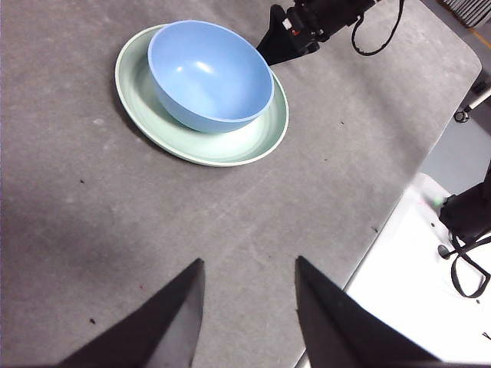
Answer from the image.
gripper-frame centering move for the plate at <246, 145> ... left by 0.6cm and down by 2.8cm
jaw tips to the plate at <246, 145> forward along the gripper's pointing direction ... 29.0cm
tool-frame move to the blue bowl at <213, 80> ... left by 4.7cm, up by 4.0cm and forward by 34.0cm
